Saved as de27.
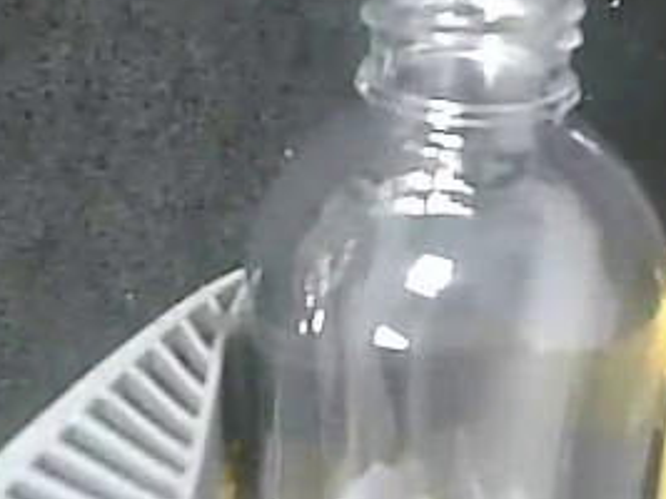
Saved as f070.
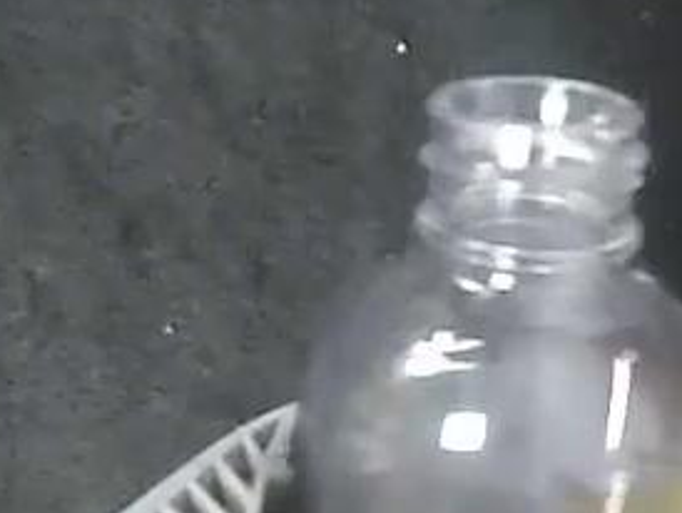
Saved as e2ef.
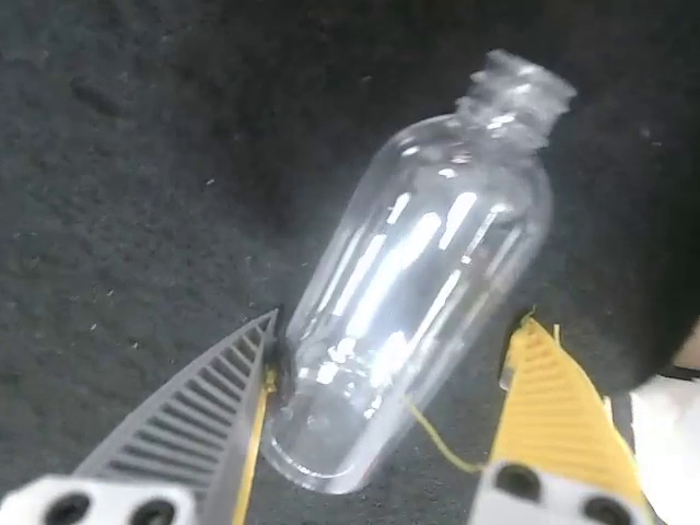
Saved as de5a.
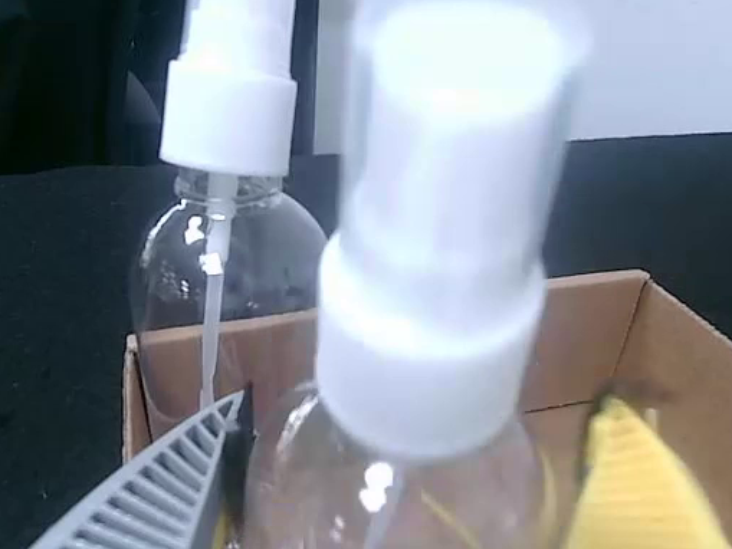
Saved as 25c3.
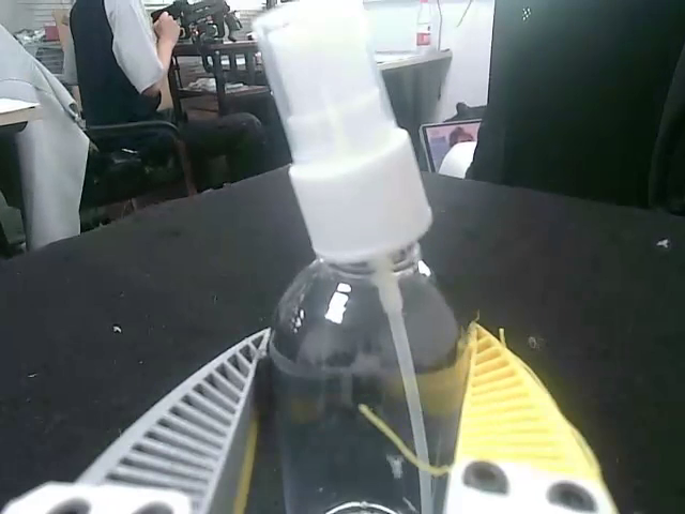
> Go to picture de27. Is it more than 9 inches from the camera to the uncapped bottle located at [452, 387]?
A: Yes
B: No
B
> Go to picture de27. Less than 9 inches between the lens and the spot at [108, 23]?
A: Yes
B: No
A
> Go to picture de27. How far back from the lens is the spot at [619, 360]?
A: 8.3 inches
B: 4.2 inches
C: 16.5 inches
B
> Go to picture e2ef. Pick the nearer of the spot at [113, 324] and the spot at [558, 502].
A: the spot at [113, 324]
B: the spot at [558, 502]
B
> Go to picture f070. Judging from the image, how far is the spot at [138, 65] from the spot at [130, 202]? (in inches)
0.7 inches
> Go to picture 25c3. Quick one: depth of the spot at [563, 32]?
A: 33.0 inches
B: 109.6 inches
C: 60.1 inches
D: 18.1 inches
D
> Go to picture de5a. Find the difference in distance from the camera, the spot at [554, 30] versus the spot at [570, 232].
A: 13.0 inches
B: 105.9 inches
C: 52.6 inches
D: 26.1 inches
D
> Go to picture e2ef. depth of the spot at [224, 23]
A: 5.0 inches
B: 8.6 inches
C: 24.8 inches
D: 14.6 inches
A
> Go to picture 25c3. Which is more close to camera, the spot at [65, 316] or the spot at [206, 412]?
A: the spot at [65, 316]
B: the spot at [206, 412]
B
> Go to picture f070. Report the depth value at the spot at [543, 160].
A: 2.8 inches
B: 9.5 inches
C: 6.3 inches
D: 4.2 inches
D
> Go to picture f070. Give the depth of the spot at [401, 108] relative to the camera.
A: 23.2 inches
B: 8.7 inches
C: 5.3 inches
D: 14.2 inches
C
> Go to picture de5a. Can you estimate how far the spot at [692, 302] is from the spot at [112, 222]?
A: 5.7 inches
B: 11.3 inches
B
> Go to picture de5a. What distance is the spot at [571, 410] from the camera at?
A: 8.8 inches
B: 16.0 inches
A
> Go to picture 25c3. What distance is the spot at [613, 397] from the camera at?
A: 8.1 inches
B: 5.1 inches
A
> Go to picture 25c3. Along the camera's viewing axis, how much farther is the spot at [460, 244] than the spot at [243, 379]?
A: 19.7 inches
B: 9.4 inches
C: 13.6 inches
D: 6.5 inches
B
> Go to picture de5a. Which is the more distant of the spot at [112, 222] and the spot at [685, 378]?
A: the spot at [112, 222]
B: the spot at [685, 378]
A
